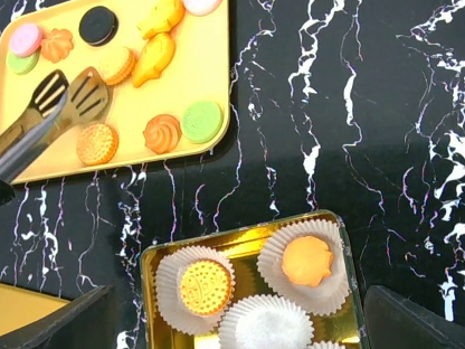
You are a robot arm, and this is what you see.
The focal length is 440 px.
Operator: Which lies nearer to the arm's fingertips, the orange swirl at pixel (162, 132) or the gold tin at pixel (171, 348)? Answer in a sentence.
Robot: Comparing distances from the fingertips to the orange swirl at pixel (162, 132) and to the gold tin at pixel (171, 348), the shorter one belongs to the gold tin.
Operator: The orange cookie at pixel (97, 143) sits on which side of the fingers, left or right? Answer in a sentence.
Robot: In the photo, the orange cookie at pixel (97, 143) is found to the left of the gripper.
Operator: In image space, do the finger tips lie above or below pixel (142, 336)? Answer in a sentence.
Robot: The finger tips appear above pixel (142, 336) in the picture.
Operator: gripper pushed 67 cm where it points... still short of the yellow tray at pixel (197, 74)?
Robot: nope
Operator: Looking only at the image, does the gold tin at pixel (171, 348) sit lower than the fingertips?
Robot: Yep.
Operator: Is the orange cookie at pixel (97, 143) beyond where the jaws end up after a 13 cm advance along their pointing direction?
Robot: yep
